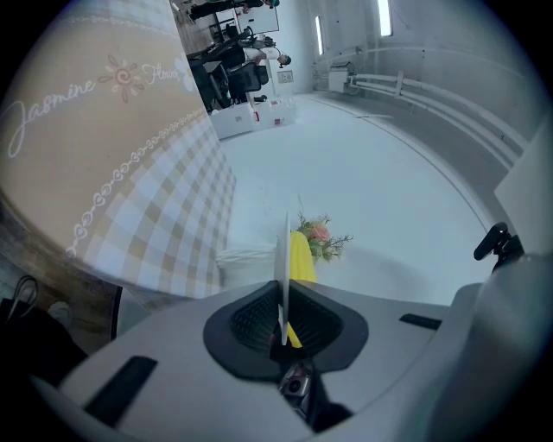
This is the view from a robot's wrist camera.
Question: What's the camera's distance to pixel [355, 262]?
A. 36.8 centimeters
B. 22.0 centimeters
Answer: A.

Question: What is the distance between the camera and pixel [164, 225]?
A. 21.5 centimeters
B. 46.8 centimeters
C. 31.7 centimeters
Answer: A.

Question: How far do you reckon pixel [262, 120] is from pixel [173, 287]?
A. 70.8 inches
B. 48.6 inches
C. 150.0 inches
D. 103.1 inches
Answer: A.

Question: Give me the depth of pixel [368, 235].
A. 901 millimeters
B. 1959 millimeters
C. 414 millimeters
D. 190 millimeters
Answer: C.

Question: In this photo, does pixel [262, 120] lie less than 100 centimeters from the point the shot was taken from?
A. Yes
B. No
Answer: B.

